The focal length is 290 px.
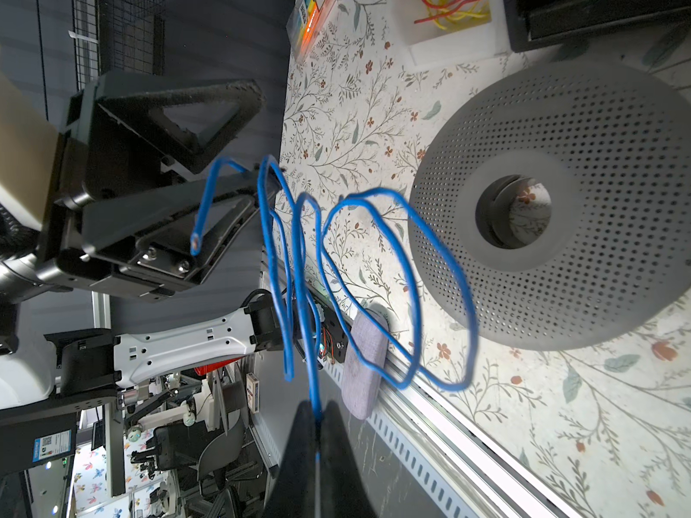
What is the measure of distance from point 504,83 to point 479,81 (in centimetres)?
9.6

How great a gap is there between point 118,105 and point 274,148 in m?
0.629

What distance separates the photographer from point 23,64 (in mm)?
424

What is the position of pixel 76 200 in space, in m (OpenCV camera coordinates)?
(-0.118, -0.024, 0.116)

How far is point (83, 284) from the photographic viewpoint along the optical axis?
12.3 cm

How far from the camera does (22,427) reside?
62.4cm

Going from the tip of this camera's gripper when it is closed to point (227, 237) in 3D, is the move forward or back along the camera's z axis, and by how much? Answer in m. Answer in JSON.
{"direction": "forward", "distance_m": 0.056}

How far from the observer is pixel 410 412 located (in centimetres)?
41.7

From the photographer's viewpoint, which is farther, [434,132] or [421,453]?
[421,453]

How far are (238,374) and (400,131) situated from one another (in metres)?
0.882

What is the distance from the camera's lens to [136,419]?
3.499 feet

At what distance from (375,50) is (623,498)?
0.530 metres

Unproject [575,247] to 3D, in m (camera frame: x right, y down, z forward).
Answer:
(0.153, -0.008, 0.210)

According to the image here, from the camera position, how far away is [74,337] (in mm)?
361

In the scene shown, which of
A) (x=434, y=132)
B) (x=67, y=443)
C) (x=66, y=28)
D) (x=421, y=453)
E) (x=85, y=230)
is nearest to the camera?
(x=85, y=230)

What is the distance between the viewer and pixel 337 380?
0.545 meters

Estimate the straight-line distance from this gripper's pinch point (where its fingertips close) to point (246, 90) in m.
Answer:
0.145

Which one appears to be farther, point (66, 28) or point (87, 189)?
point (66, 28)

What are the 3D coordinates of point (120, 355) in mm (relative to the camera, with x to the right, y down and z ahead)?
(-315, 126, 381)

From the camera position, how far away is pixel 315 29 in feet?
1.791

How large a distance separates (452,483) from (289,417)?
45.2cm

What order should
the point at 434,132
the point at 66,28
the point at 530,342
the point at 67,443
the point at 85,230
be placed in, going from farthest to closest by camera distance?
1. the point at 67,443
2. the point at 66,28
3. the point at 434,132
4. the point at 530,342
5. the point at 85,230

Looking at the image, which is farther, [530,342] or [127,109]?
[530,342]

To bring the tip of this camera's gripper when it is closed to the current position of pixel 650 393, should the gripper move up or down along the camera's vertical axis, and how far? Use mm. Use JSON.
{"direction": "down", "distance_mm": 44}

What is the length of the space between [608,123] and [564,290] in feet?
0.338

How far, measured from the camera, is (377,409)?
1.526 feet

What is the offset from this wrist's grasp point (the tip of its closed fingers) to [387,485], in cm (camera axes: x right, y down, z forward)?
(7.0, 27.2, 35.9)
